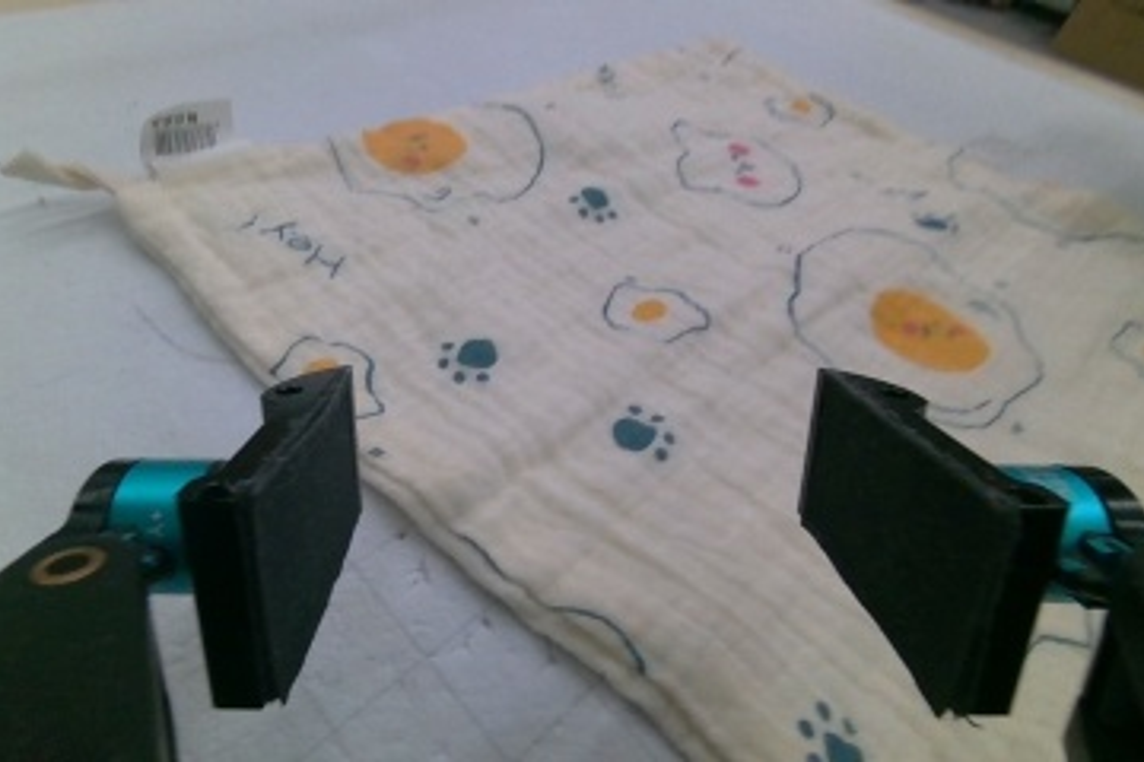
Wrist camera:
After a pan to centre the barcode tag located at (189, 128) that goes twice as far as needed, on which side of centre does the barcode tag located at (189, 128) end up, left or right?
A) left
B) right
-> B)
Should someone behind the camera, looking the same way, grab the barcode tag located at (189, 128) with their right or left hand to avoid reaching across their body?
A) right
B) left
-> B)
